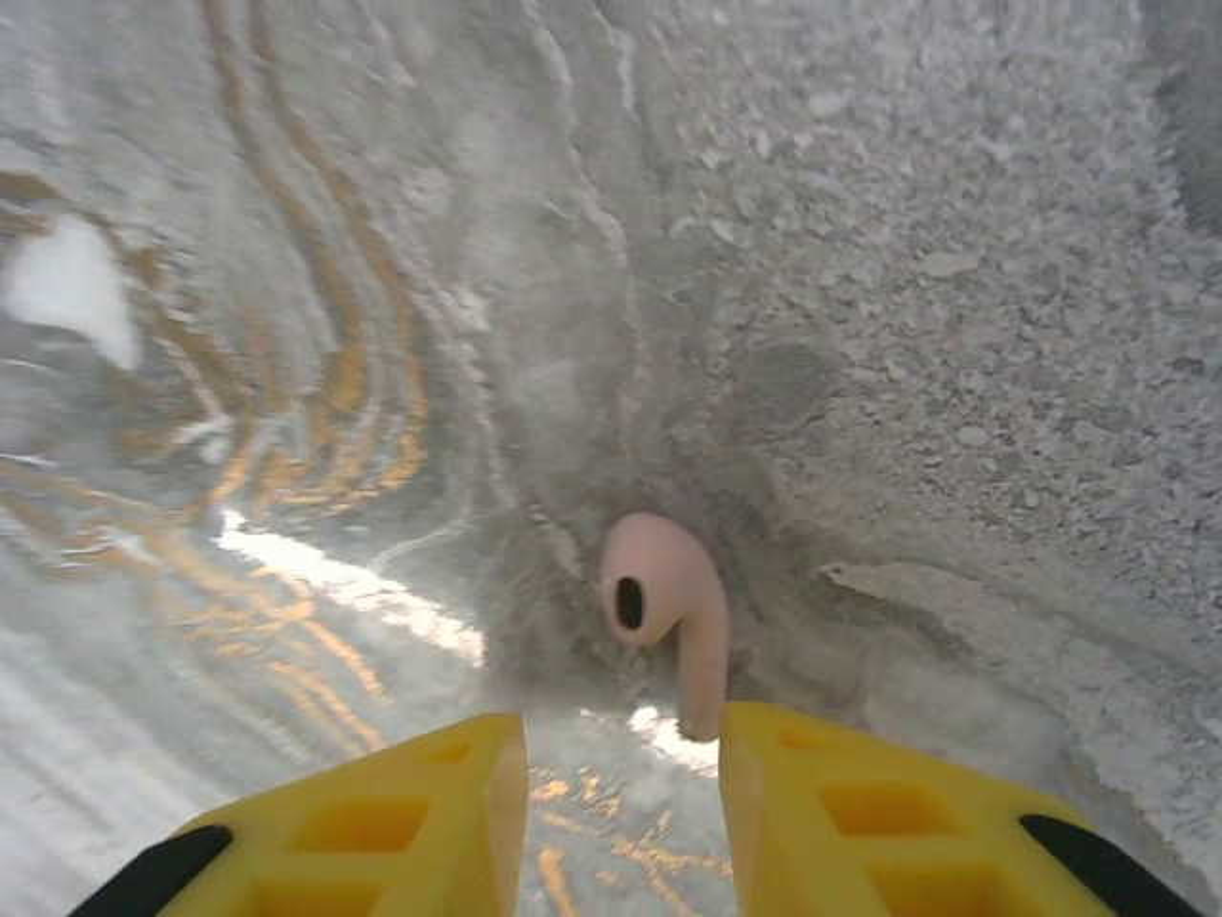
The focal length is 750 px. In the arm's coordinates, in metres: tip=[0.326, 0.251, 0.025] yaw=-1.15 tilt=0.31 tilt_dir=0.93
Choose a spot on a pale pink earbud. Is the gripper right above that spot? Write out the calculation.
Pale pink earbud: pixel (659, 574)
Spot straight below the gripper: (632, 701)
Gap right in the image ≈ 0.005 m
Gap up in the image ≈ 0.023 m
Image right, in the arm's axes = (cos(yaw), sin(yaw)) = (cos(-1.15), sin(-1.15)) = (0.408, -0.913)
Image up, in the arm's axes = (-sin(yaw), cos(yaw)) = (0.913, 0.408)
Move = gap right · image right + gap up · image up = 0.005 · (0.408, -0.913) + 0.023 · (0.913, 0.408) = (0.023, 0.005) m
Goal = tip + move = (0.326, 0.251) + (0.023, 0.005) = (0.349, 0.256) m
Distance to move = √(0.023² + 0.005²) = 0.024 m
Lined up (within 0.02 m)? 0.024 ≥ 0.02, so no
